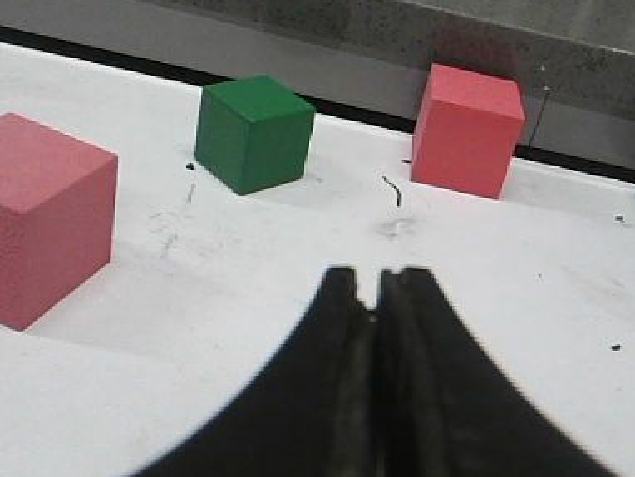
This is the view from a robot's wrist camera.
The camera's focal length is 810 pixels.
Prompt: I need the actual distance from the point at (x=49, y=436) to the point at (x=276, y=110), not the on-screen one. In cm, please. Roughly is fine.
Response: Roughly 21 centimetres.

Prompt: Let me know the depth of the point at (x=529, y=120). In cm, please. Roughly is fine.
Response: Close to 57 centimetres.

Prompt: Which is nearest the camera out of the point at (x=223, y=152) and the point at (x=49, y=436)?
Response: The point at (x=49, y=436) is closer.

